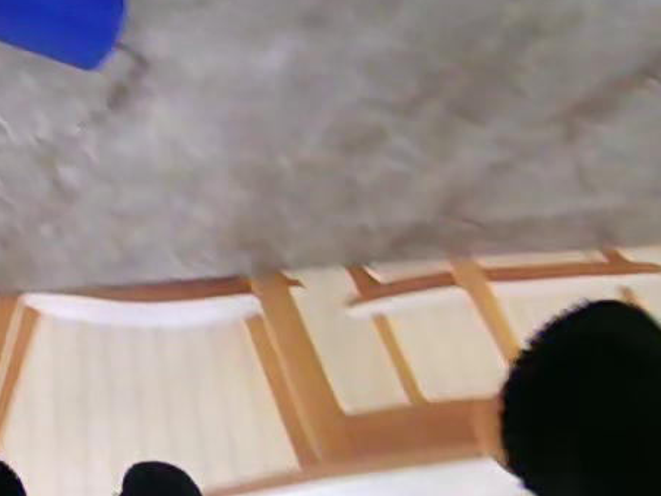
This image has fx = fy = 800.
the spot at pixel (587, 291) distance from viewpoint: 440 mm
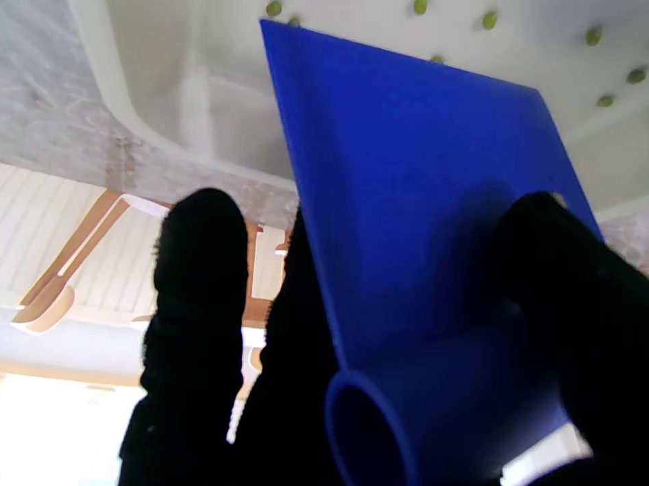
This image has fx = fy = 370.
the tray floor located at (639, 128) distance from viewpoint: 151 mm
